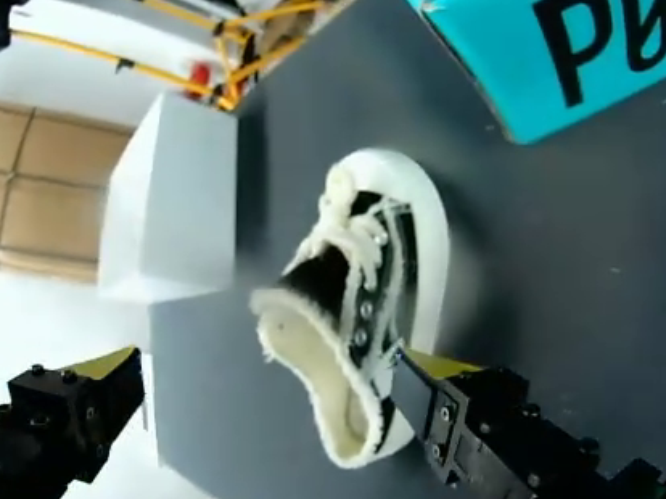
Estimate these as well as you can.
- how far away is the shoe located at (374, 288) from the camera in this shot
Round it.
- 0.22 m or so.
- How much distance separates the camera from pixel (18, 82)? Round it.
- Maybe 1.07 m.
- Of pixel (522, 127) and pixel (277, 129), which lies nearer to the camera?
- Pixel (522, 127), I think.
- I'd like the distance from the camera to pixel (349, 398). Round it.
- That's 0.27 m.
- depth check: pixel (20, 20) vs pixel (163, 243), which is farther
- Farther: pixel (20, 20)
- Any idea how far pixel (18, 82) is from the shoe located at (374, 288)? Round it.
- I'd say 2.09 m.
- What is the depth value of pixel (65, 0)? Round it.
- It's 1.07 m away.
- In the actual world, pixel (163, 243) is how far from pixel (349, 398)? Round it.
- About 0.30 m.
